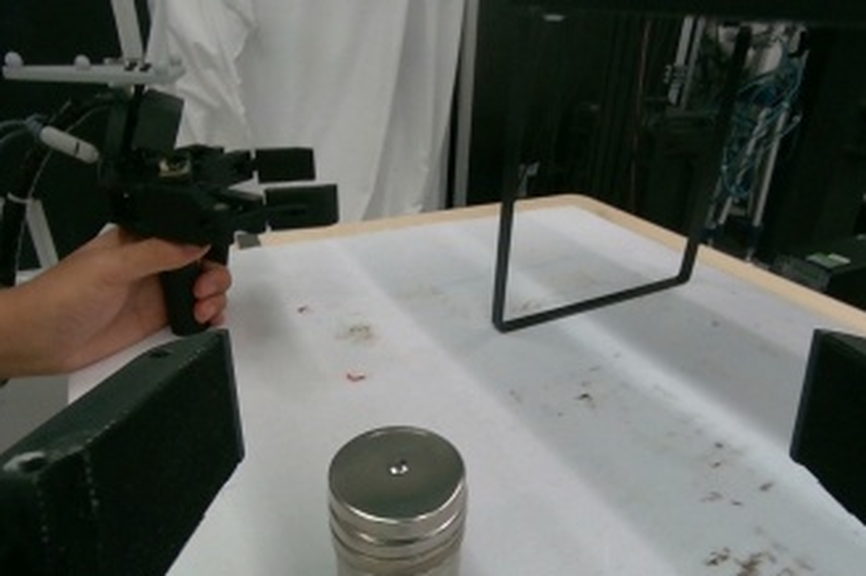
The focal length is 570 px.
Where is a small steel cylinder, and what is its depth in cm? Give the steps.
Position in the image: (396, 524)
Opposite edges: (330, 528), (464, 528)
Size in the image = 464 - 330 = 134 px
True size: about 3.9 cm
Depth = focal length * true size / size in the image = 570 * 3.9 / 134 = 16.6 cm
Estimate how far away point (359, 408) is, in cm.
31.7
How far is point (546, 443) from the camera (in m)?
0.300
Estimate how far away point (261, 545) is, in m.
0.235
